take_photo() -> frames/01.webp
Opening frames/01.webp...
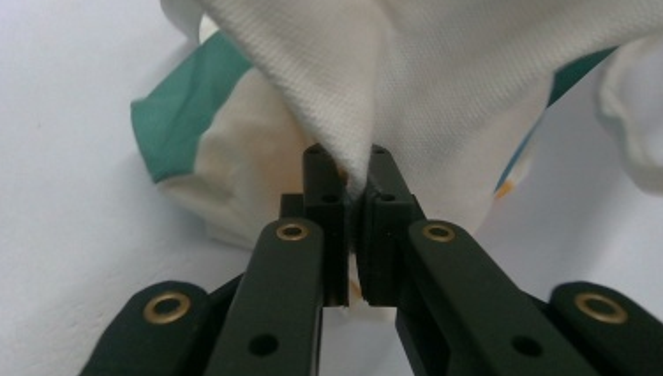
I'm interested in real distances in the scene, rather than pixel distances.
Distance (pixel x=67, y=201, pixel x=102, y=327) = 58 millimetres
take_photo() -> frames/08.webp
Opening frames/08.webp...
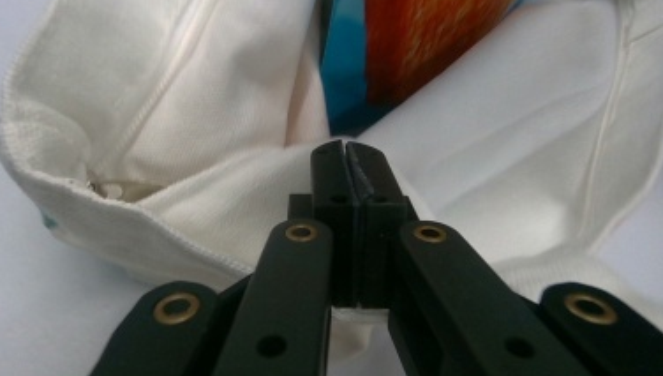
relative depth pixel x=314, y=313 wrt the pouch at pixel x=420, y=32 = -71 millimetres
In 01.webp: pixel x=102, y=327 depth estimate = 138 millimetres
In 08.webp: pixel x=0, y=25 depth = 184 millimetres
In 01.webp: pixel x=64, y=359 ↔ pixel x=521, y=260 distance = 189 millimetres
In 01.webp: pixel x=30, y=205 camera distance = 157 millimetres
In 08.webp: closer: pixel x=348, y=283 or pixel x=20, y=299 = pixel x=348, y=283
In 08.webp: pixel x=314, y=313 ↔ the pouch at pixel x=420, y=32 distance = 106 millimetres
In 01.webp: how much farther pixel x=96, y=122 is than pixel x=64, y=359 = 51 millimetres
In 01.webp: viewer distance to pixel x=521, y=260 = 178 millimetres
